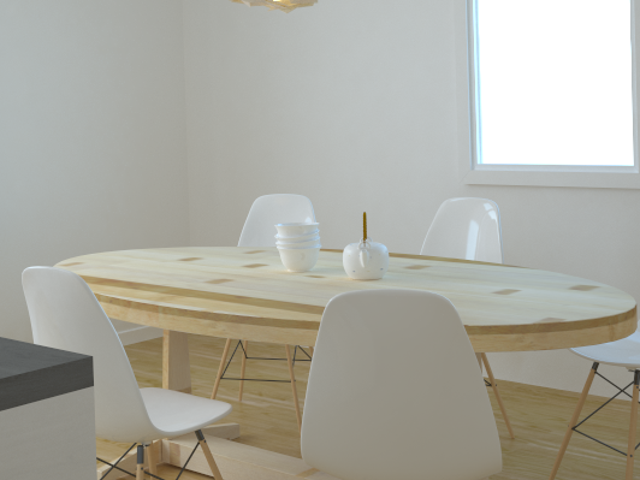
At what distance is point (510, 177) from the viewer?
479 centimetres

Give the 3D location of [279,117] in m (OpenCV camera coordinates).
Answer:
(-0.22, -0.66, 5.69)

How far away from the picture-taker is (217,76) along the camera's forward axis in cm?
596

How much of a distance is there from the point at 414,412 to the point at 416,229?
9.81ft

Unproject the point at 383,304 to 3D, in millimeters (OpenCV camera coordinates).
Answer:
(127, 129, 2185)

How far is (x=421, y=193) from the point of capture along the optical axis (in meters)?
5.16

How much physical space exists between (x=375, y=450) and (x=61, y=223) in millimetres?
3579

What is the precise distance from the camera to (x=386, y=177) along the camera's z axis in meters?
5.29

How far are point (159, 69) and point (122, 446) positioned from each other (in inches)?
99.8

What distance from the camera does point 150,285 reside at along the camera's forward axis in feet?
11.1

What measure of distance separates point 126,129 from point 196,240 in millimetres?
799

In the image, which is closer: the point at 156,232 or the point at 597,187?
the point at 597,187

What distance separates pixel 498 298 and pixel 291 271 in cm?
83

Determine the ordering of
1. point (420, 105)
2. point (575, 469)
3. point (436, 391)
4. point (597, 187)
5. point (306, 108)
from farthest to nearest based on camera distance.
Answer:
point (306, 108)
point (420, 105)
point (597, 187)
point (575, 469)
point (436, 391)

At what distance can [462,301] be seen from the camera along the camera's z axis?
298 centimetres

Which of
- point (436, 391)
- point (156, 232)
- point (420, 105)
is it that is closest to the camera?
point (436, 391)

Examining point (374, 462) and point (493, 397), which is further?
point (493, 397)

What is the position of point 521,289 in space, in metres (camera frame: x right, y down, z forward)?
(0.58, 0.14, 3.14)

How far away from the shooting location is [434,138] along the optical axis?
5.08 meters

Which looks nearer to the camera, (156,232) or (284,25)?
(284,25)

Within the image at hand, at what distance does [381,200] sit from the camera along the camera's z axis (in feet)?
17.5

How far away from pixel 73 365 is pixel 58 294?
1.24 metres

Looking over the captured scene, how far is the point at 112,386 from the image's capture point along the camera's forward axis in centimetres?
263
